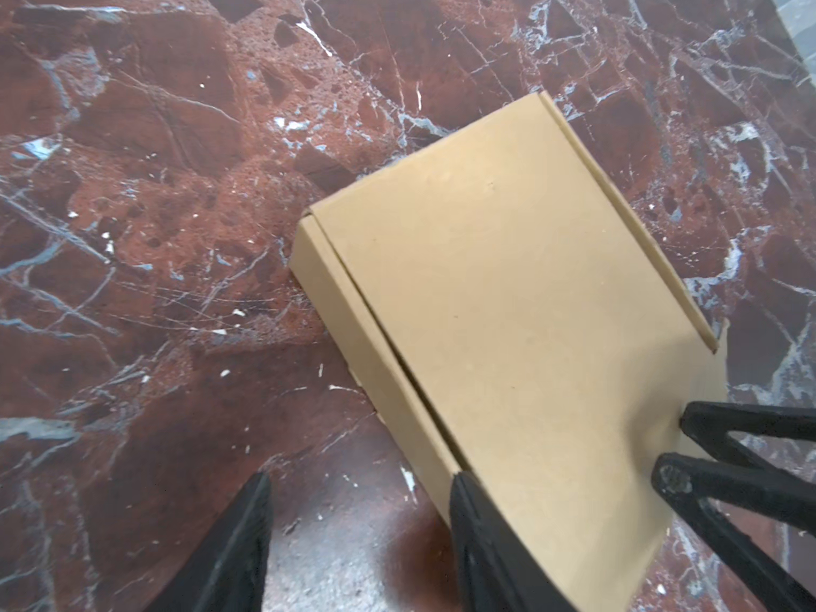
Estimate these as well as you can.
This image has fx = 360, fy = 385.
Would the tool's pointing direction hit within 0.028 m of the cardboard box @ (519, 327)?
nope
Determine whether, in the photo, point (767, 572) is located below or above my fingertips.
below
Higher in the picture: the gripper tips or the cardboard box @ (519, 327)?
the cardboard box @ (519, 327)
